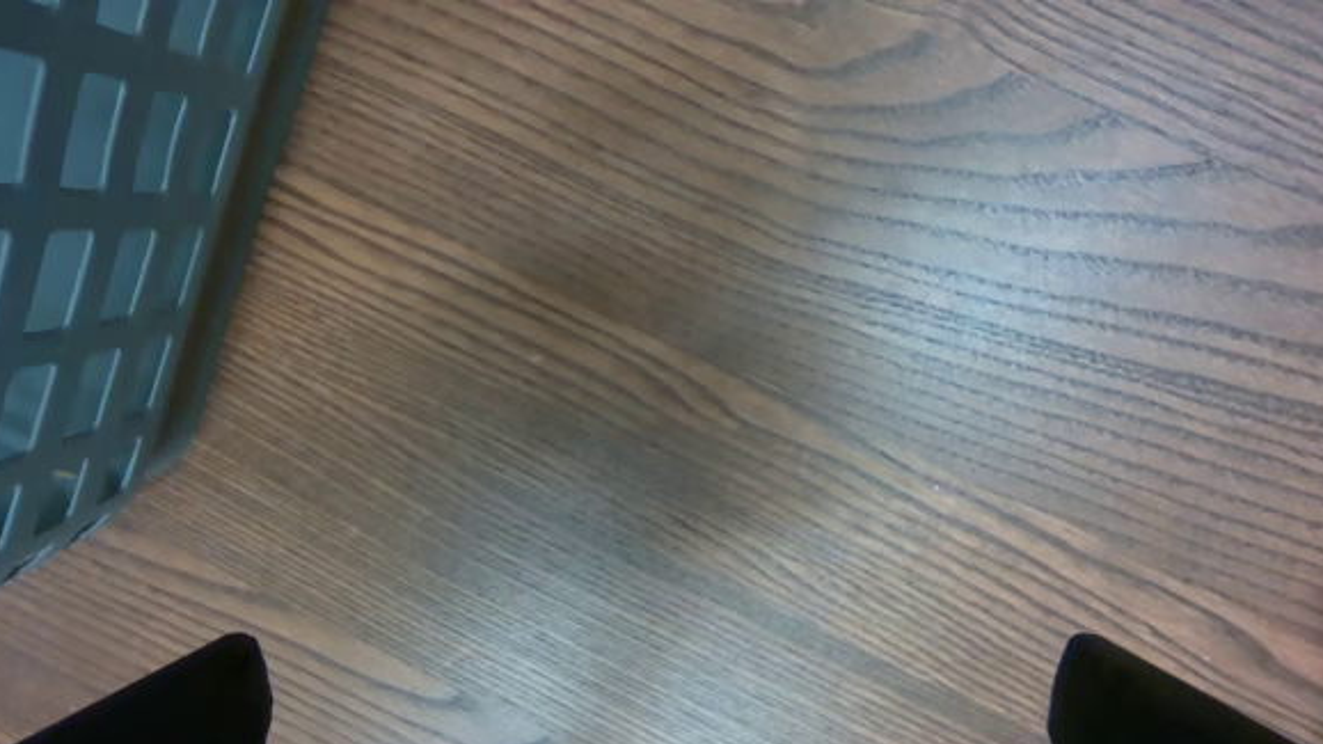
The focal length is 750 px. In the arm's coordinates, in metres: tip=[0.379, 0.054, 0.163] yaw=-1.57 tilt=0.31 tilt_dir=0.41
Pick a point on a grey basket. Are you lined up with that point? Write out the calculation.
Grey basket: at (104, 106)
Spot straight below the gripper: (708, 426)
Error right in the picture ≈ -0.132 m
Error up in the picture ≈ 0.089 m
Picture right, in the arm's axes = (cos(yaw), sin(yaw)) = (cos(-1.57), sin(-1.57)) = (0.001, -1.000)
Picture up, in the arm's axes = (-sin(yaw), cos(yaw)) = (1.000, 0.001)
Move = error right × picture right + error up × picture up = -0.132 × (0.001, -1.000) + 0.089 × (1.000, 0.001) = (0.089, 0.132) m
Goal = tip + move = (0.379, 0.054) + (0.089, 0.132) = (0.468, 0.186) m
Length of the move = √(0.089² + 0.132²) = 0.159 m
Lined up (within 0.02 m)? 0.159 ≥ 0.02, so no
